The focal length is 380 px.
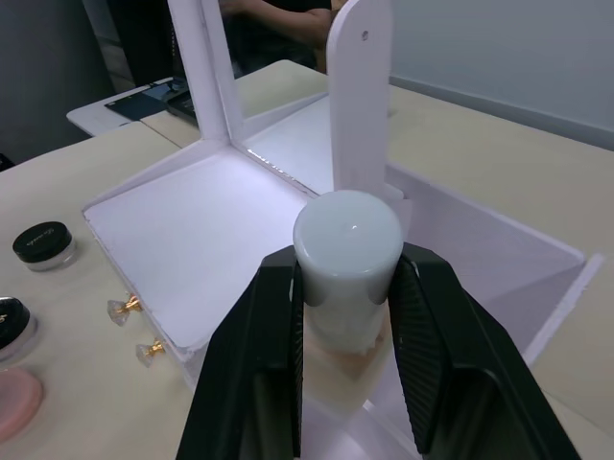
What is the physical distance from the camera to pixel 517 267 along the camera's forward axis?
218 mm

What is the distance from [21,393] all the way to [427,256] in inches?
13.36

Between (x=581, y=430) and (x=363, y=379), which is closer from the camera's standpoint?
(x=363, y=379)

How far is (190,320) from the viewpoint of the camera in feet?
0.64

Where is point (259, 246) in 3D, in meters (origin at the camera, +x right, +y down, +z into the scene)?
(-0.030, 0.013, 0.232)

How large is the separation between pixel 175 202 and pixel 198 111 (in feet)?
0.25

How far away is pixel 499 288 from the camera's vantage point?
0.765 ft

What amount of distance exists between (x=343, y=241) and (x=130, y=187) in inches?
9.85

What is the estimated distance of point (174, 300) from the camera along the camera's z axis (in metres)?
0.21

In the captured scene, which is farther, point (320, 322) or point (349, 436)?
point (349, 436)

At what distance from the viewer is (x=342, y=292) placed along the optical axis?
0.08 m

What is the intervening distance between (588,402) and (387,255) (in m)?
0.28

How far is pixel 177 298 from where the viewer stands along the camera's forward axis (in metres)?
0.21

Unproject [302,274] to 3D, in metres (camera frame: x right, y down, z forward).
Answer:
(-0.001, 0.011, 0.086)

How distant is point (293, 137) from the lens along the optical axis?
1.061ft

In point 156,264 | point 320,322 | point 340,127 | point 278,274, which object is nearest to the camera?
point 278,274

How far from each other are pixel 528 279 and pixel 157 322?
0.680ft

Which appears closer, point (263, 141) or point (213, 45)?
point (213, 45)

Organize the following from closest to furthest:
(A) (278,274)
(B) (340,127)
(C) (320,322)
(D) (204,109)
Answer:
1. (A) (278,274)
2. (C) (320,322)
3. (B) (340,127)
4. (D) (204,109)

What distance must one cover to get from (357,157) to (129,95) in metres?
1.16

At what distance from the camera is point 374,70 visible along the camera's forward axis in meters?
0.17

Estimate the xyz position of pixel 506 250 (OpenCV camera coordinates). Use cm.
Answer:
(11.6, 1.4, 22.0)

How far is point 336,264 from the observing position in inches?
3.19
